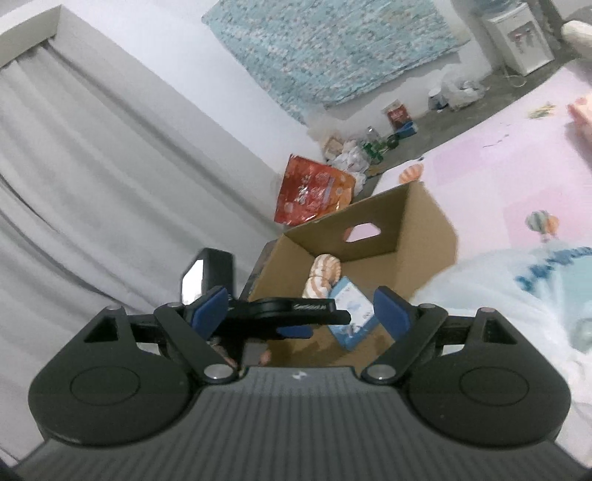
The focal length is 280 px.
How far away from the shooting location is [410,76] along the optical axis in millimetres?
1307

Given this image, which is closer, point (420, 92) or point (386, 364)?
point (386, 364)

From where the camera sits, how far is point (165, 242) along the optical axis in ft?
4.279

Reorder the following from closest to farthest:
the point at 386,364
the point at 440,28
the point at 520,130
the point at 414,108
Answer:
the point at 386,364 < the point at 520,130 < the point at 440,28 < the point at 414,108

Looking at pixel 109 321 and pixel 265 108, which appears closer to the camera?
pixel 109 321

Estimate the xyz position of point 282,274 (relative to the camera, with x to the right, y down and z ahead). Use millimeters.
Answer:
(-35, 62, 483)

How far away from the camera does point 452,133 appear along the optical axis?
4.171 feet

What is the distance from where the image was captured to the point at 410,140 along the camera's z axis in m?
1.552

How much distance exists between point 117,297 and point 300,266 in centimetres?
108.9

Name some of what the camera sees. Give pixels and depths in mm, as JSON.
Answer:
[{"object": "pink mat", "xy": [500, 173], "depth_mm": 363}]

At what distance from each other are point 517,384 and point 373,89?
1.690 m

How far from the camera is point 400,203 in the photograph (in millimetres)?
342

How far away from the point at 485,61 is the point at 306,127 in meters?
1.201

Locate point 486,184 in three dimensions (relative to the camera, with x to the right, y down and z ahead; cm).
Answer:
(30.5, -9.1, 37.8)

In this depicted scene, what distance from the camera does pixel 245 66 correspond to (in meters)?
1.431

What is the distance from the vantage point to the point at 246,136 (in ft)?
5.748

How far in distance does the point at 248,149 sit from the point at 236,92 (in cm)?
39.0

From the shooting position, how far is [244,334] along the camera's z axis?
0.241 metres
